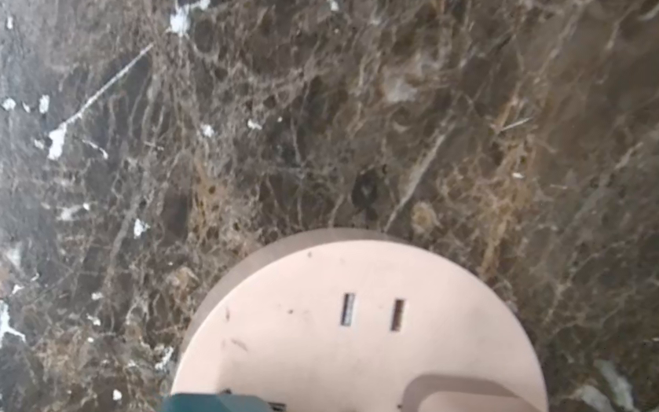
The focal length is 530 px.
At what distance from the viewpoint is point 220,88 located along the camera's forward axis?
0.513 feet

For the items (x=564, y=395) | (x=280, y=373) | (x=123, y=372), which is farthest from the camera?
(x=564, y=395)

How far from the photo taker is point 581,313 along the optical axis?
0.180 m

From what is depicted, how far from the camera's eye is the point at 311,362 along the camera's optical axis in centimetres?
13.5

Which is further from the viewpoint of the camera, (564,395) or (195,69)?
(564,395)

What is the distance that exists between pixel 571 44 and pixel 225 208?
0.340ft

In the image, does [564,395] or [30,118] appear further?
[564,395]

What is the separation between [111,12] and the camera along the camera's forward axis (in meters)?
0.150

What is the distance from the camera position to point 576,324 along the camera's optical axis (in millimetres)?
180

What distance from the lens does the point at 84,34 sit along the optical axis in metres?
0.148

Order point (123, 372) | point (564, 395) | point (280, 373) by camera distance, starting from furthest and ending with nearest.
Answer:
point (564, 395)
point (123, 372)
point (280, 373)

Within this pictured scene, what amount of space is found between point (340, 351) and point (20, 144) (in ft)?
0.357

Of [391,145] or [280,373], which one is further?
[391,145]

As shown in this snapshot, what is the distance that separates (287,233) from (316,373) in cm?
4.3

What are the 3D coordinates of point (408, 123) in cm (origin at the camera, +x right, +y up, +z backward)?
(2.0, 2.1, -16.7)

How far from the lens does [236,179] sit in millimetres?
158

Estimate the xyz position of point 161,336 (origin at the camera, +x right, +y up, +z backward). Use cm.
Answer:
(-5.3, -3.8, -15.6)

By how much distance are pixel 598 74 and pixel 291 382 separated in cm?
11.7

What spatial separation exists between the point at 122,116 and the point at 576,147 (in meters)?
0.130

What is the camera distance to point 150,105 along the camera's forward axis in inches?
6.01

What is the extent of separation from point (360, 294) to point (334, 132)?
1.91 inches

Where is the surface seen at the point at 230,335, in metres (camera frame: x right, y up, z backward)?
(-0.025, -0.031, -0.131)

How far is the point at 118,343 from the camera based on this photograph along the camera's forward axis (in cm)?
15.3
